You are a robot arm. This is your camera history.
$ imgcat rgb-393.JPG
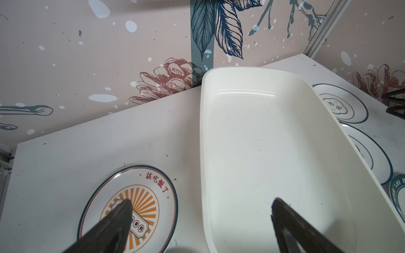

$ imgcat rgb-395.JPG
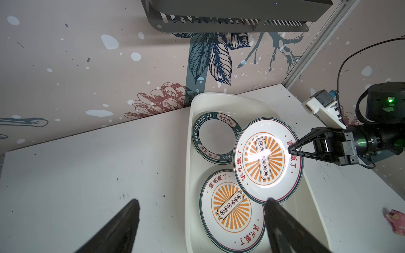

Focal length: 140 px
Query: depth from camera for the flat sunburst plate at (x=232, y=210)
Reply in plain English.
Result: Maybe 37.9 centimeters.
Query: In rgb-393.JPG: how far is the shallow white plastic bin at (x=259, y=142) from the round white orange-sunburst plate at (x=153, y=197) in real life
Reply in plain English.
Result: About 29.1 centimeters, straight-line.
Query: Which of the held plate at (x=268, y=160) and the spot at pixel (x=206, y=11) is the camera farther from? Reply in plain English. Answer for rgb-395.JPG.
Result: The held plate at (x=268, y=160), I'd say.
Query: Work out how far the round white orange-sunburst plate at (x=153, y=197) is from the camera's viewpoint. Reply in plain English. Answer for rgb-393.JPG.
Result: Estimated at 30.4 centimeters.
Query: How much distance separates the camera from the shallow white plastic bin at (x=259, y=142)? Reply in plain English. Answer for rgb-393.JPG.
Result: I'd estimate 39.1 centimeters.
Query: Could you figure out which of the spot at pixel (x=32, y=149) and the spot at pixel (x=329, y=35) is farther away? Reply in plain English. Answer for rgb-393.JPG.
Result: It's the spot at pixel (x=329, y=35).
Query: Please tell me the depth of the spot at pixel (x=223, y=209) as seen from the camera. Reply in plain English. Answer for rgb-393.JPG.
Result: That's 29.5 centimeters.
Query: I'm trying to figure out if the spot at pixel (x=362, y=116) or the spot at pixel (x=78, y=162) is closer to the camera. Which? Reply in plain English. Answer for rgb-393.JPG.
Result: The spot at pixel (x=78, y=162) is in front.
